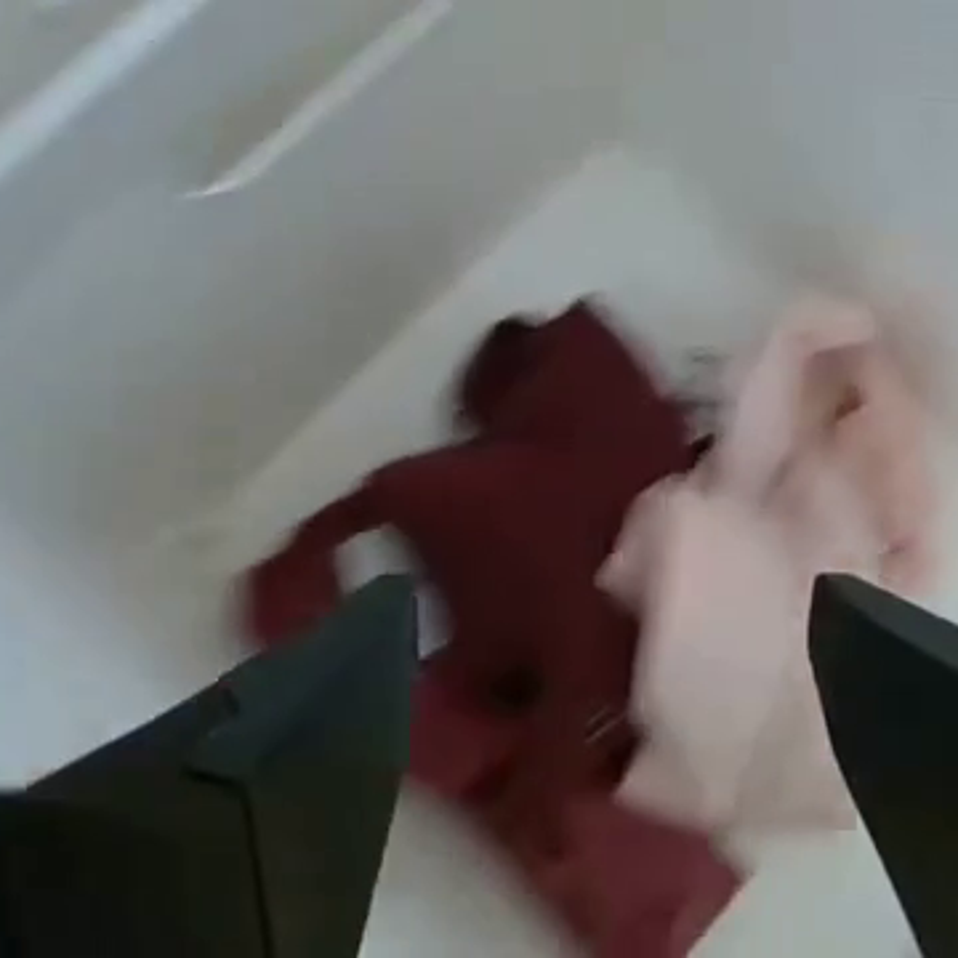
how much further forward from the fingertips to the pink garment seen at (799, 504)
6.8 in
teleop check: sideways distance from claw to the maroon garment seen at (504, 504)?
left by 0.8 in
Would the gripper have to move left or right to meet the pink garment seen at (799, 504)?
right
Tell me the distance between the camera and the maroon garment seen at (504, 504).
11.4 in
